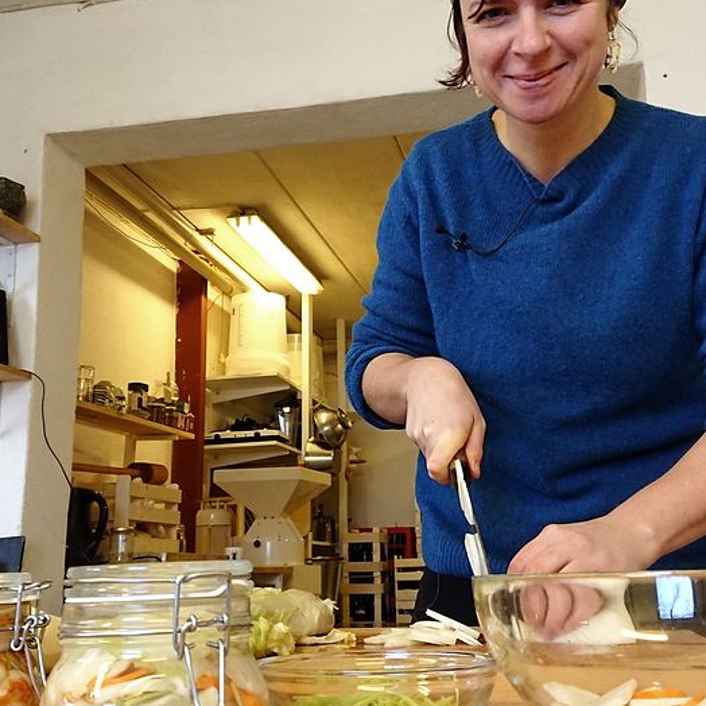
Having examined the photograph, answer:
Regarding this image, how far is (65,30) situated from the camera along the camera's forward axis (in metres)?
2.70

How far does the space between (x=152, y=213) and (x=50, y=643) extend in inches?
144

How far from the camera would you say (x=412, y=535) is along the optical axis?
577 centimetres

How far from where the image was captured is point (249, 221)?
4.25 meters

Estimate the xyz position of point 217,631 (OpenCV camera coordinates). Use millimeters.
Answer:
(-68, 139, 459)

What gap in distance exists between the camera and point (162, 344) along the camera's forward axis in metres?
4.64

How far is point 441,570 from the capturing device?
3.61ft

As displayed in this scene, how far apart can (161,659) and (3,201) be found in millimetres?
2238

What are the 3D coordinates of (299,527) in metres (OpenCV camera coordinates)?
(-0.28, 0.91, 4.79)

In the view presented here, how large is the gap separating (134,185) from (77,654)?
3.66m

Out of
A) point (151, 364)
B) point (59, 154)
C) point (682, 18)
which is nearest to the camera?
point (682, 18)

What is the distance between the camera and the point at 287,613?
1.15 metres

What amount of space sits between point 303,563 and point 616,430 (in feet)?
10.1

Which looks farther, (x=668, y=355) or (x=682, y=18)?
(x=682, y=18)

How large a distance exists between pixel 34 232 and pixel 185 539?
2282 millimetres

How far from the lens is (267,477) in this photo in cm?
396

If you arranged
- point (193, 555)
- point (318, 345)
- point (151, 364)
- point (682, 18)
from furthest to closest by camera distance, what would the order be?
1. point (318, 345)
2. point (151, 364)
3. point (193, 555)
4. point (682, 18)

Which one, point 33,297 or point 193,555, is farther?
point 193,555

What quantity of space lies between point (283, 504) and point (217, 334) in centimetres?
157

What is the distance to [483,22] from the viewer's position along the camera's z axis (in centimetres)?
86

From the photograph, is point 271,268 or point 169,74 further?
point 271,268

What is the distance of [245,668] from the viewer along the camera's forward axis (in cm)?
47

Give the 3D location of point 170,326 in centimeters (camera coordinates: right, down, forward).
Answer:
(-95, -14, 476)
